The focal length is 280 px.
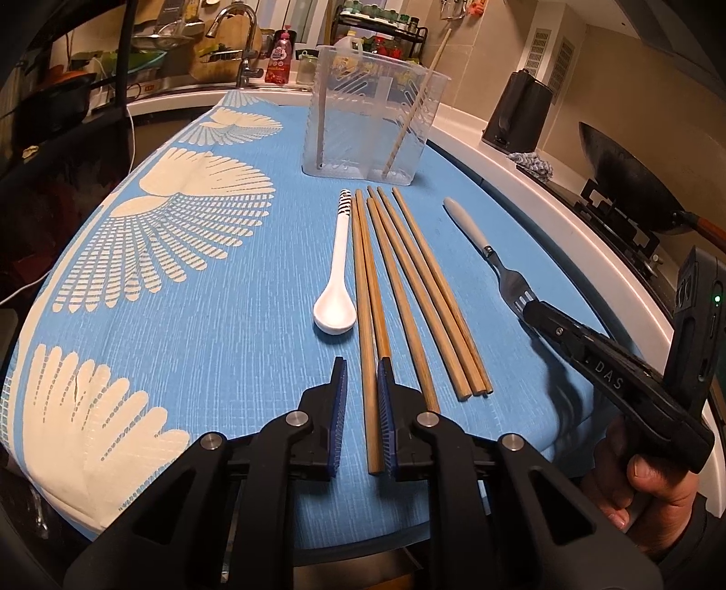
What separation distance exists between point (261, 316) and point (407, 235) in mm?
138

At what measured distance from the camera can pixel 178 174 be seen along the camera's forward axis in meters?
0.23

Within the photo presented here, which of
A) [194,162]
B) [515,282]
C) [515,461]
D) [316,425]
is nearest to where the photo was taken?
[515,461]

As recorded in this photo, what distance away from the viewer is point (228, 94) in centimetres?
49.0

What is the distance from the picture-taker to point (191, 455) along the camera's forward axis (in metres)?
0.06

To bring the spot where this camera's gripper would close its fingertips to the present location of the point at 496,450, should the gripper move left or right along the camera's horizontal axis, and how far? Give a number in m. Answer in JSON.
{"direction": "right", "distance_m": 0.038}

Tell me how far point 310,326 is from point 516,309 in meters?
0.16

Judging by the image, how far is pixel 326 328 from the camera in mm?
136

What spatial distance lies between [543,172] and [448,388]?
67.1cm

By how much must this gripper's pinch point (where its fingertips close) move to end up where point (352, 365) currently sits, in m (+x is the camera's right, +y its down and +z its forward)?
(-0.005, 0.000, 0.005)

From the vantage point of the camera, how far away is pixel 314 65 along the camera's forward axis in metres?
0.88

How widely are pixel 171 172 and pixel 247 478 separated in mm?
305

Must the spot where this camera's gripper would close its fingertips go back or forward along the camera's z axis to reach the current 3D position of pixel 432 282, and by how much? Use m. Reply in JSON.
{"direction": "forward", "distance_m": 0.056}

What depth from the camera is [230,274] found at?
0.525 ft

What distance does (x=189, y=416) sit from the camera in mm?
94

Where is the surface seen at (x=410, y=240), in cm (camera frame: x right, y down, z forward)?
(3.8, -4.5, 22.3)

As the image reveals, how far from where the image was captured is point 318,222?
0.22 meters

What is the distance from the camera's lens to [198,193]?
8.45 inches

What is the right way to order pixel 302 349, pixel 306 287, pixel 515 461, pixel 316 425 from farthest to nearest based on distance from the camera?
pixel 306 287 → pixel 302 349 → pixel 316 425 → pixel 515 461

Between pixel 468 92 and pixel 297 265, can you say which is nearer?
pixel 297 265

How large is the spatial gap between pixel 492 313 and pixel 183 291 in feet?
0.68

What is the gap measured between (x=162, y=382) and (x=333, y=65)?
302 mm

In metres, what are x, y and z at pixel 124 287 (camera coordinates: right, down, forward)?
(-0.146, -0.005, 0.123)

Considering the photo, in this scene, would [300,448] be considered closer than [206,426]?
Yes

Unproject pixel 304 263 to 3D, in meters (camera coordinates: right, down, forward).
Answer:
(-0.040, -0.022, 0.184)

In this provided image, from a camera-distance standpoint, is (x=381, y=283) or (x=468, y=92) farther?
(x=468, y=92)

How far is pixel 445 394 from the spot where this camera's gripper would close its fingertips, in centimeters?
4.5
